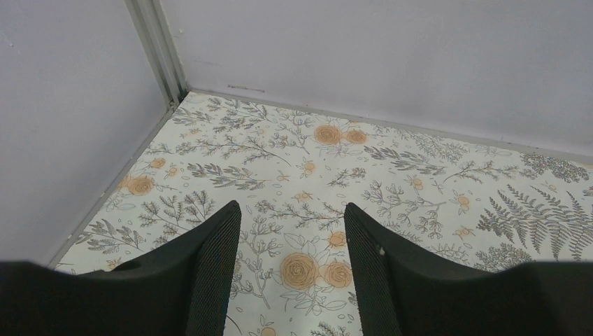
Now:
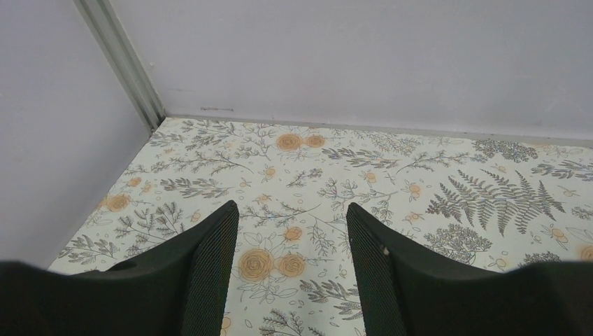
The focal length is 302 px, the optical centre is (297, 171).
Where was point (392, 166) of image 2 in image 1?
[439, 173]
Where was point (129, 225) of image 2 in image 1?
[154, 212]
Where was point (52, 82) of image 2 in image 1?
[75, 42]
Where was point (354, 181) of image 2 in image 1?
[400, 186]
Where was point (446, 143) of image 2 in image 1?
[493, 153]
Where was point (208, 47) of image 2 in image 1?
[250, 20]
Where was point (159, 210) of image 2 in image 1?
[187, 198]
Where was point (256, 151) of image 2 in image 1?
[292, 141]
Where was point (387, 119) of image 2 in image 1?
[431, 120]
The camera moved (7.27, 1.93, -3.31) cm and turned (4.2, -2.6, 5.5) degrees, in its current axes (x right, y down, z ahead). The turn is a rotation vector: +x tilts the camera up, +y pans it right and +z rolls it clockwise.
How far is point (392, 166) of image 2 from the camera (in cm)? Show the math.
In image 1: (439, 173)
Lens distortion: small
Corrected for the turn = (439, 173) rotated by (-4.2, 2.6, -5.5) degrees = (457, 181)
Shift in x = 457 − 392 = 65 px
Pixels from centre = 457 − 297 = 160 px
Depth = (focal length × move right − pixels from centre × move ahead) ÷ shift = (302 × 7.27 − 160 × (-3.31)) ÷ 65 = (2195.54 − (-529.6)) ÷ 65 = 2725.14 ÷ 65 = 41.9 cm
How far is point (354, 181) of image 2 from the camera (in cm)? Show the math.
In image 1: (400, 186)
Lens distortion: small
Corrected for the turn = (400, 186) rotated by (-4.2, 2.6, -5.5) degrees = (418, 198)
Shift in x = 418 − 354 = 64 px
Pixels from centre = 418 − 297 = 121 px
Depth = (focal length × move right − pixels from centre × move ahead) ÷ shift = (302 × 7.27 − 121 × (-3.31)) ÷ 64 = (2195.54 − (-400.51)) ÷ 64 = 2596.05 ÷ 64 = 40.6 cm
